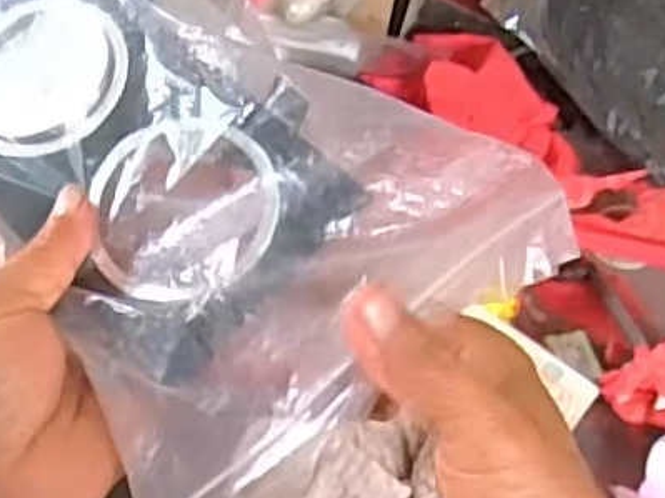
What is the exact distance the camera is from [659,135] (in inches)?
39.26

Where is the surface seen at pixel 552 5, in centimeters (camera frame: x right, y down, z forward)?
(22.0, -24.5, 100.6)

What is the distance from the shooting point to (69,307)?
30.9cm

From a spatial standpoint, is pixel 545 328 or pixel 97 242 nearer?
pixel 97 242

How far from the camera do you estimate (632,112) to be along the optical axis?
0.989 metres

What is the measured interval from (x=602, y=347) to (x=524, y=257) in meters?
0.640

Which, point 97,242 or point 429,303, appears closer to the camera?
point 429,303

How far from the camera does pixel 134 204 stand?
321 millimetres

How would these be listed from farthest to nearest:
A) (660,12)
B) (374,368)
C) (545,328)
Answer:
(660,12) → (545,328) → (374,368)

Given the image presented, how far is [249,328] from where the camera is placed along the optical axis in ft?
0.946

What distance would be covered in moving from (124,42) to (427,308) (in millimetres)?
150

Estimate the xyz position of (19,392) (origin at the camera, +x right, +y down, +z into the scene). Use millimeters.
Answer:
(-91, 42, 282)

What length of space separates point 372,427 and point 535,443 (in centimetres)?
4.7

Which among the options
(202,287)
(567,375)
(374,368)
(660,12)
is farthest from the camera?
(660,12)

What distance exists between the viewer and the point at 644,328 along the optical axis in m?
0.920

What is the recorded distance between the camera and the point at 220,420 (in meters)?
0.283

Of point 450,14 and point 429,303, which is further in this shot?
point 450,14

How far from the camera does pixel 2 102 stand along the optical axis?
34.8 centimetres

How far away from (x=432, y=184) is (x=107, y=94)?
0.394 ft

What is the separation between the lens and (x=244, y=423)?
284 mm

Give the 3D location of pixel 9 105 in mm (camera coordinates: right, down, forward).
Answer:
(-117, -52, 347)

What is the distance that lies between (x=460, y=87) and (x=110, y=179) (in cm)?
69.5

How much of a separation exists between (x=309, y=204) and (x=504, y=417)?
0.085 metres
